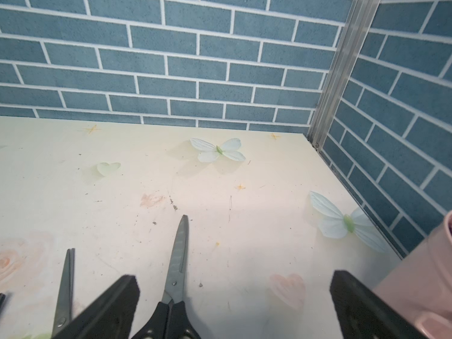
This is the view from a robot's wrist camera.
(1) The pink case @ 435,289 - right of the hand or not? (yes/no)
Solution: Yes.
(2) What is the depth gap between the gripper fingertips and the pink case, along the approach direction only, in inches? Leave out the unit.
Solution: 0.8
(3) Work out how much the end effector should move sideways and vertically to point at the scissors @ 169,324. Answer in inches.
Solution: 1.9 to the left / 3.8 down
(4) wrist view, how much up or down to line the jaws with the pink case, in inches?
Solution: 1.4 down
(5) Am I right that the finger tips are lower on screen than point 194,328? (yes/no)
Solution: No.
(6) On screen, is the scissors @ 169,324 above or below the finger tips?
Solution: Below.
